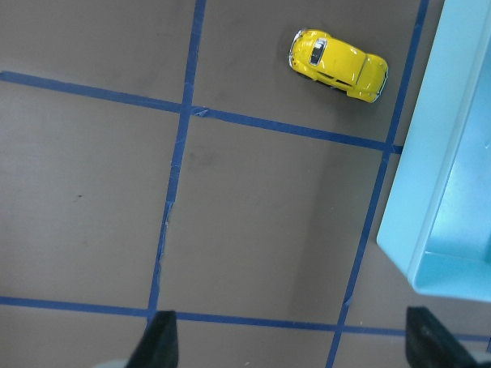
The yellow beetle car is positioned to the gripper's right.
To aim directly at the yellow beetle car, the end effector must shift, in its own camera frame, up.
Only counting the approach direction, the yellow beetle car is forward of the fingertip plane by 23.4 centimetres.
